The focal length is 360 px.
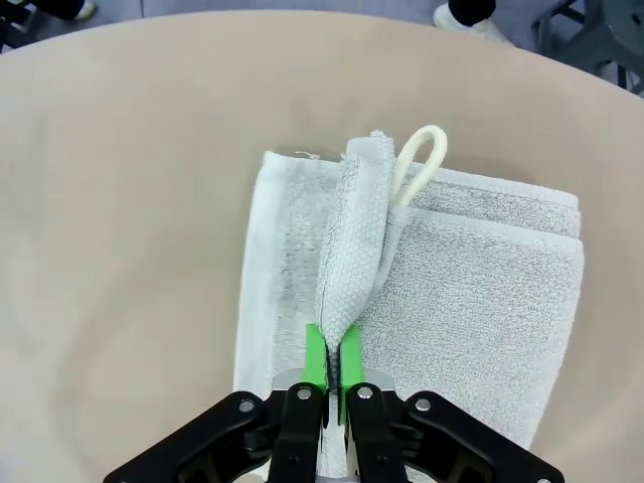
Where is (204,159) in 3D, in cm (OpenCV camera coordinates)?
(-6.7, -5.1, 19.4)

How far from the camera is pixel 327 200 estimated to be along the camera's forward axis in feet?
0.594

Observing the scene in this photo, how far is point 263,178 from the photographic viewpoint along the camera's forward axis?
0.604 feet

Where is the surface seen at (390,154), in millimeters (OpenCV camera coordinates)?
(27, -39, 142)

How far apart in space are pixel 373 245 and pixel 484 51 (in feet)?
0.452

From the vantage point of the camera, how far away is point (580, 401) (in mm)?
181

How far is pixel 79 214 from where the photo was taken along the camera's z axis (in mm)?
207

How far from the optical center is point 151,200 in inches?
7.85

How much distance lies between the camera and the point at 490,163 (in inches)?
7.01

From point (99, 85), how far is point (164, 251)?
0.129m

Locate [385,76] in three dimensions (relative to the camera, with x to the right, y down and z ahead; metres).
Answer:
(0.034, -0.094, 0.180)

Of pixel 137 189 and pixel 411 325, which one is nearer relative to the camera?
pixel 411 325

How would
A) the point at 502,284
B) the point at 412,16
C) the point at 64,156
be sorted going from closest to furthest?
the point at 502,284
the point at 64,156
the point at 412,16

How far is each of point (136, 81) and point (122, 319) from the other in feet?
0.507

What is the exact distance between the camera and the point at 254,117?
0.621 feet

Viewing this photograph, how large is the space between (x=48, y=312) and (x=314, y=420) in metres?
0.241

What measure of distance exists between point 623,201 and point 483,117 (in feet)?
0.353

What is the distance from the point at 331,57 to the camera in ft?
0.599

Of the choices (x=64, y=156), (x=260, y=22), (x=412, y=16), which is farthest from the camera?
(x=412, y=16)

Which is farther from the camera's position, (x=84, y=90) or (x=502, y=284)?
(x=84, y=90)

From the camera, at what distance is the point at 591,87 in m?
0.166

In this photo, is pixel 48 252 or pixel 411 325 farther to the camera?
pixel 48 252

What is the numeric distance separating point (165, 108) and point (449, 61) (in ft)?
0.549
